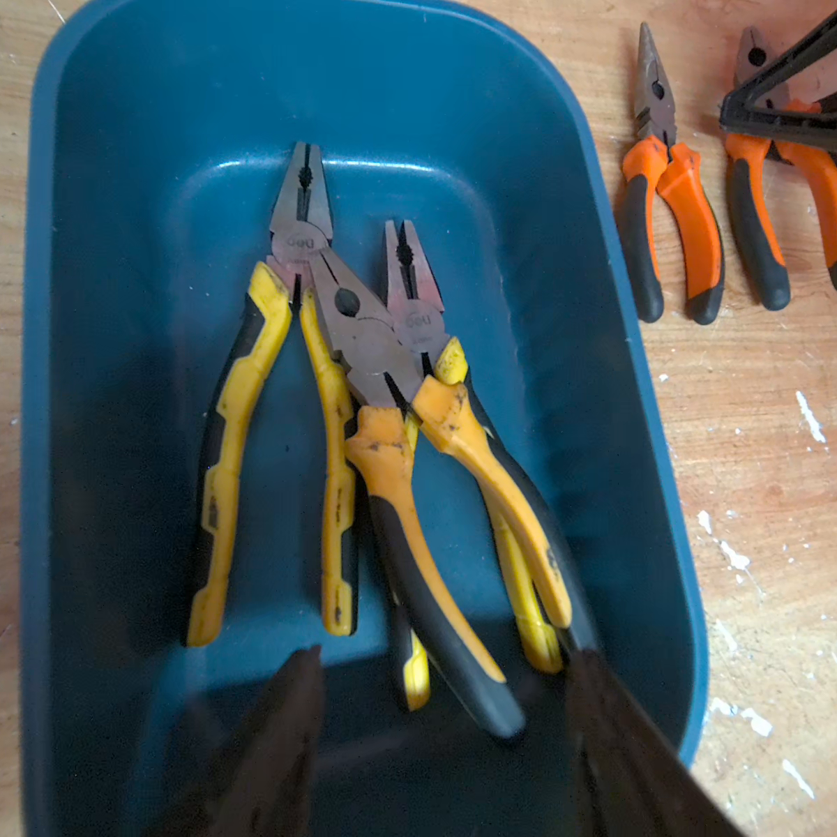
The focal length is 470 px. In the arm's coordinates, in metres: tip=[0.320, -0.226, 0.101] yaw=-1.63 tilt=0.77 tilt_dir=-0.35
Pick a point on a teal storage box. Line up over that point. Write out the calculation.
Teal storage box: at (166, 107)
Where the gripper would land: (377, 614)
Offset right in the picture: about -0.082 m
Offset up in the picture: about 0.157 m
Picture right, in the arm's axes = (cos(yaw), sin(yaw)) = (cos(-1.63), sin(-1.63)) = (-0.059, -0.998)
Picture up, in the arm's axes = (-sin(yaw), cos(yaw)) = (0.998, -0.059)
Move = offset right * picture right + offset up * picture up = -0.082 * (-0.059, -0.998) + 0.157 * (0.998, -0.059) = (0.162, 0.073) m
Target = tip + move = (0.320, -0.226) + (0.162, 0.073) = (0.482, -0.153) m
Distance to move = sqrt(0.162^2 + 0.073^2) = 0.178 m
Already lined up (within 0.02 m)? 0.178 >= 0.02, so no
